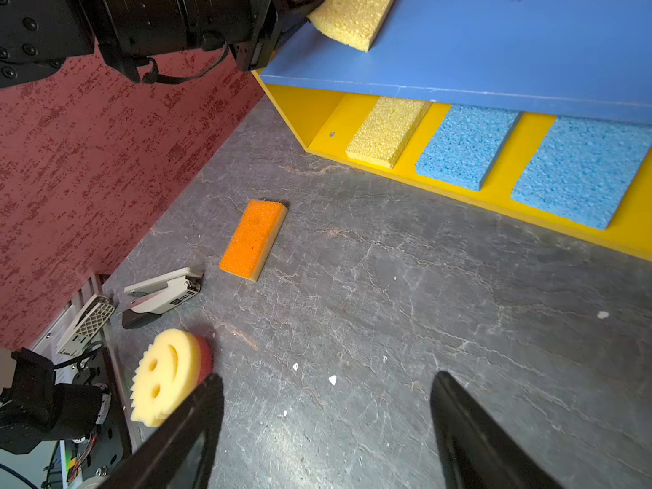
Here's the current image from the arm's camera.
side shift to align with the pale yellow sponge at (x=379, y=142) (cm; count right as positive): 7.5
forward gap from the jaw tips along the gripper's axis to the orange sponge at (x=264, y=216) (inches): 13.1
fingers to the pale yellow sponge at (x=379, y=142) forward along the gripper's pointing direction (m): 0.332
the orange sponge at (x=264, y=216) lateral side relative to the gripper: left
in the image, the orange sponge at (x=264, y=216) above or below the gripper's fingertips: above
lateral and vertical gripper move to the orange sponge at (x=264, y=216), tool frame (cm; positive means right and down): [-9.0, 8.6]
